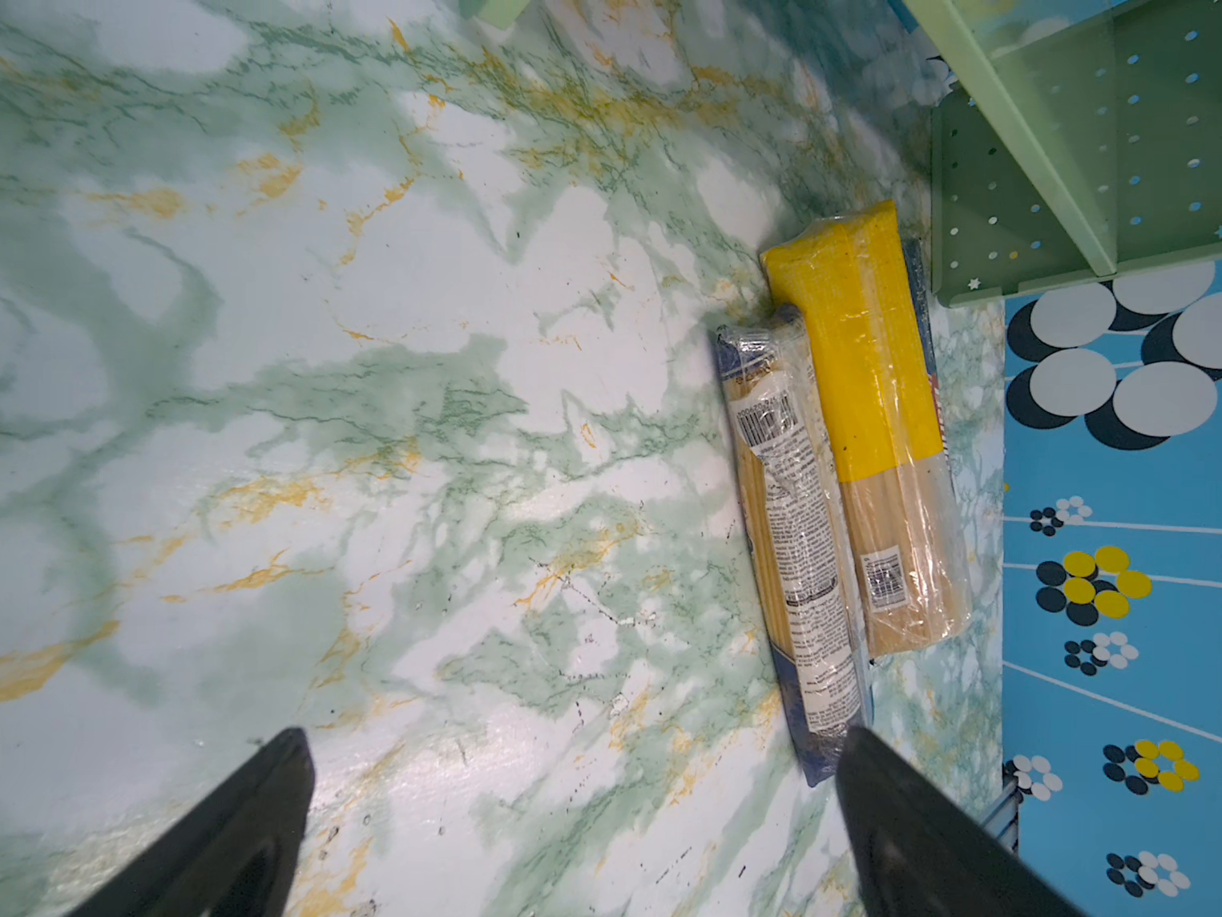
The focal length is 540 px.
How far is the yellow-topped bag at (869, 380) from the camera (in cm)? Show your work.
Real span ≈ 25.7 cm
Edge pixels: (825, 220), (940, 639)
Span in pixels = √((940 - 825)² + (639 - 220)²) = 434 px
Depth = focal length · real span / span in pixels = 540 · 25.7 / 434 = 32.0 cm
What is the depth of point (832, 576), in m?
0.315
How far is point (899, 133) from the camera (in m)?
0.469
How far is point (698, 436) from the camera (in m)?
0.294
